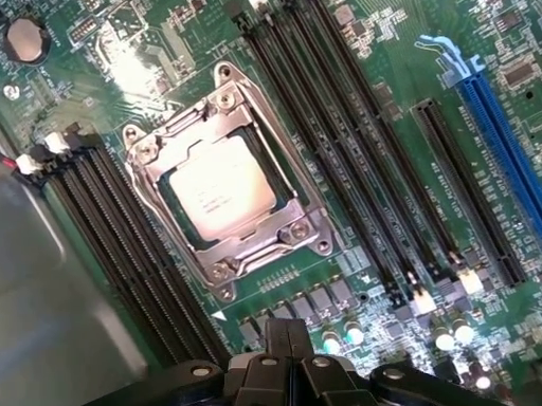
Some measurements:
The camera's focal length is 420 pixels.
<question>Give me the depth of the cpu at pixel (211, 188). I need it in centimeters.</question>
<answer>About 19.8cm.</answer>
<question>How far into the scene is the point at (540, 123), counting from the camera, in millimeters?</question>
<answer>About 180mm.</answer>
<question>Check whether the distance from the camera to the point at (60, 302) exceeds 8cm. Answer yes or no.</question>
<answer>Yes.</answer>
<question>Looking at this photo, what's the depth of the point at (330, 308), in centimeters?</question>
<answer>About 20.5cm.</answer>
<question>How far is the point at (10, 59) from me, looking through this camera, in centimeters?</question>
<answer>About 20.5cm.</answer>
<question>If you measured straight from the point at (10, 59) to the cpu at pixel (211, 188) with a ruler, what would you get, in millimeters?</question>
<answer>About 122mm.</answer>
